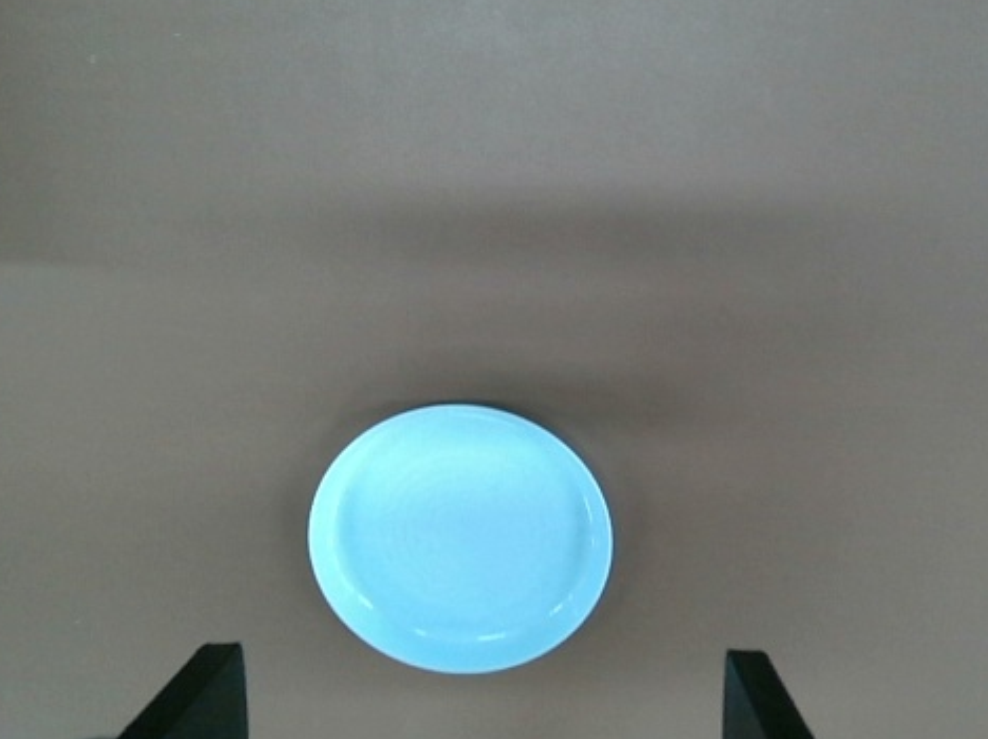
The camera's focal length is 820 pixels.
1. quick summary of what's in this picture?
A light blue plate lies on a plain grey-brown surface, with two dark gripper fingers at the bottom edge.
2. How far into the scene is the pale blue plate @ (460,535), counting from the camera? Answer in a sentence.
It's about 51.7 centimetres away.
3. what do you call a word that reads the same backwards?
a palindrome
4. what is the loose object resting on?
It's resting on a plain grey-brown surface.
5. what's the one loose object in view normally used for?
serving or holding food
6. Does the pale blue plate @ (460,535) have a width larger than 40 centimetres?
no
